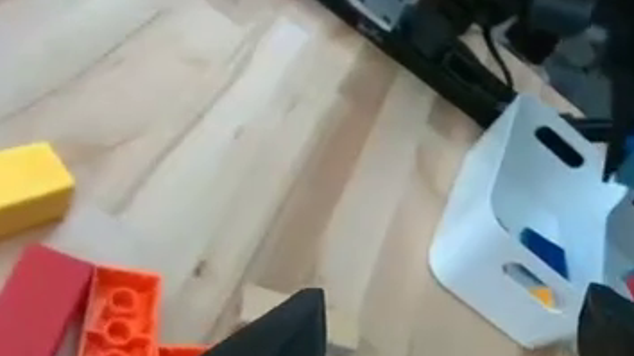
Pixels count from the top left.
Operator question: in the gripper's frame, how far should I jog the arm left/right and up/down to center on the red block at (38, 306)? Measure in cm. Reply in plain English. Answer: The alignment correction needed for the red block at (38, 306) in gripper coordinates is 16.6 centimetres left and 6.6 centimetres down.
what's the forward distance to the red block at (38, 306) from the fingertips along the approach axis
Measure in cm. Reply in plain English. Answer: The forward distance from the fingertips along the approach axis to the red block at (38, 306) is 12.4 centimetres.
